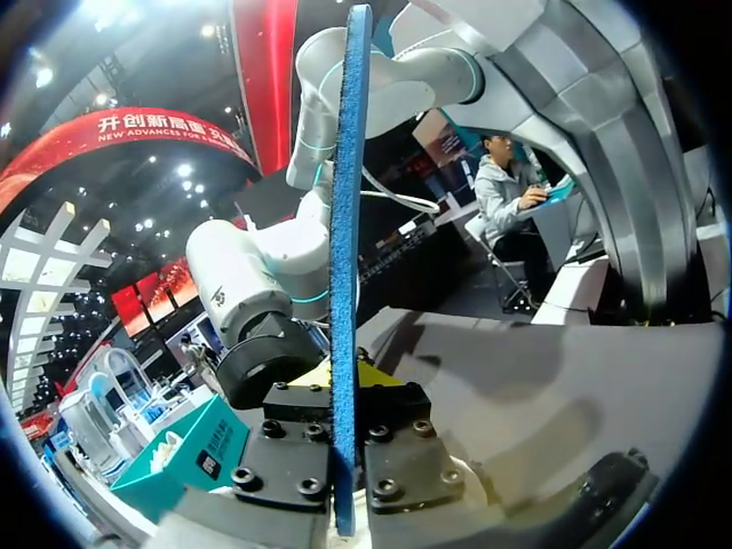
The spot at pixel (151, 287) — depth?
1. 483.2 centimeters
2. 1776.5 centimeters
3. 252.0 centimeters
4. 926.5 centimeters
1.
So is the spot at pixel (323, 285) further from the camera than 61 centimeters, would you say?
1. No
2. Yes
1.
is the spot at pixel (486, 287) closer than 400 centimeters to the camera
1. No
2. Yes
2.
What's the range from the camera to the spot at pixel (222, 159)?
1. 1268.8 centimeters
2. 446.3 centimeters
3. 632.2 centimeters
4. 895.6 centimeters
2.
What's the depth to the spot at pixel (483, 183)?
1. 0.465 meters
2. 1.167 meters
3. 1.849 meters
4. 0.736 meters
2.
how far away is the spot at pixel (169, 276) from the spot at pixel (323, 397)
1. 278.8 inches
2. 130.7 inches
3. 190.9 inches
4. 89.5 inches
1.
